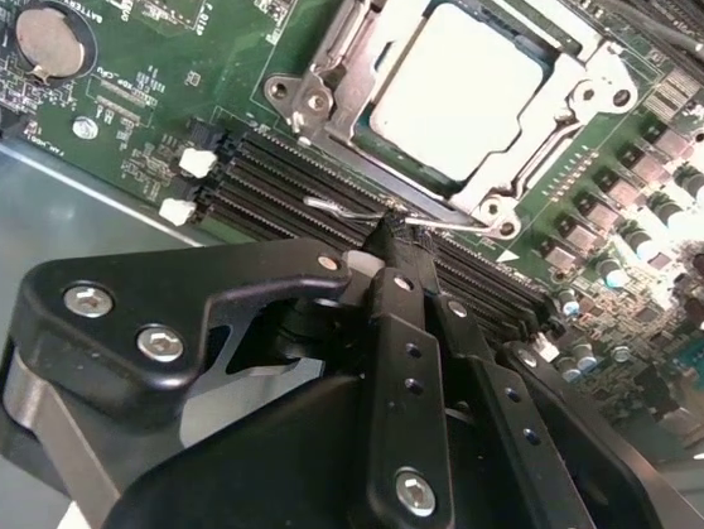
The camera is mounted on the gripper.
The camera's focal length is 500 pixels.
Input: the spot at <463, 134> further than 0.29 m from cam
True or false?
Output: false
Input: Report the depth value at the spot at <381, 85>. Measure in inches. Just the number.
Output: 6.1
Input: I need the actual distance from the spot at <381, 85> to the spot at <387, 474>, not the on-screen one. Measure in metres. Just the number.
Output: 0.122
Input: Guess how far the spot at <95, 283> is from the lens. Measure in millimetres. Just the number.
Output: 74
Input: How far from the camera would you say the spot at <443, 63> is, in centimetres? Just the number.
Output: 14.8
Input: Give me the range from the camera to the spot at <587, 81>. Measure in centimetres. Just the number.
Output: 14.9
